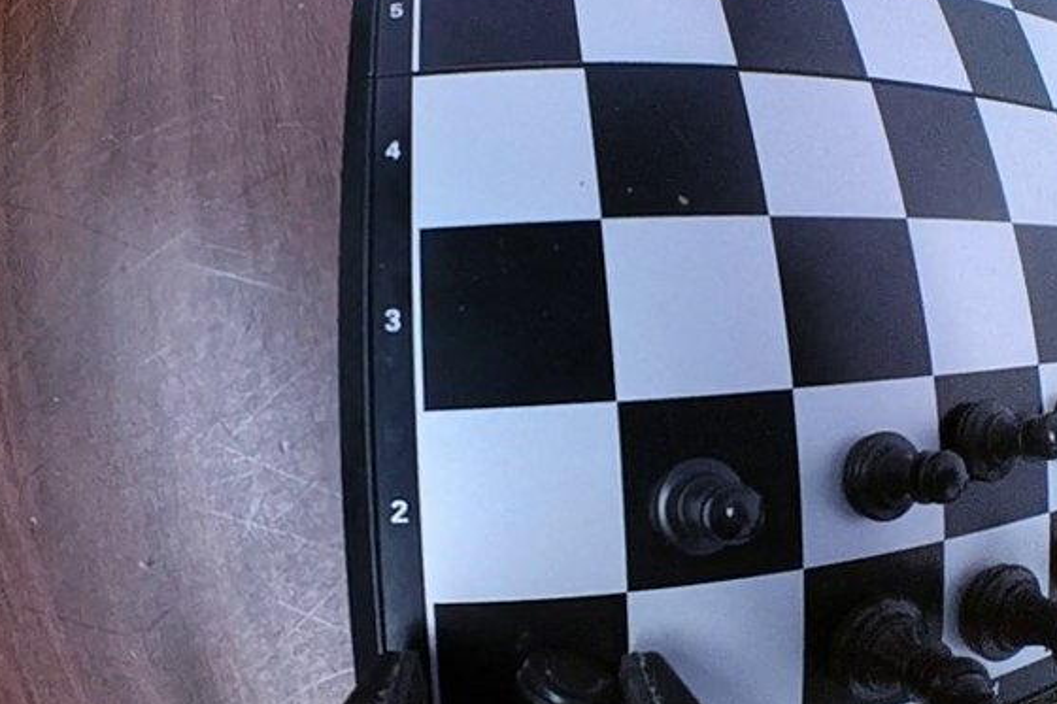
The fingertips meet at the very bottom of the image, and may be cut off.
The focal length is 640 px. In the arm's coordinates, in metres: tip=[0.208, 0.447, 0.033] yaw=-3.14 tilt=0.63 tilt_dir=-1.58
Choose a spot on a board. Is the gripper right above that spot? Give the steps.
Board: at (729, 180)
Spot straight below the gripper: (520, 687)
Offset right in the picture ≈ 0.039 m
Offset up in the picture ≈ 0.086 m
Picture right, in the arm's axes = (cos(yaw), sin(yaw)) = (cos(-3.14), sin(-3.14)) = (-1.000, -0.002)
Picture up, in the arm's axes = (-sin(yaw), cos(yaw)) = (0.002, -1.000)
Move = offset right × picture right + offset up × picture up = 0.039 × (-1.000, -0.002) + 0.086 × (0.002, -1.000) = (-0.039, -0.086) m
New position = tip + move = (0.208, 0.447) + (-0.039, -0.086) = (0.169, 0.361) m
Length of the move = √((-0.039)² + (-0.086)²) = 0.094 m
Lined up (within 0.02 m)? 0.094 ≥ 0.02, so no
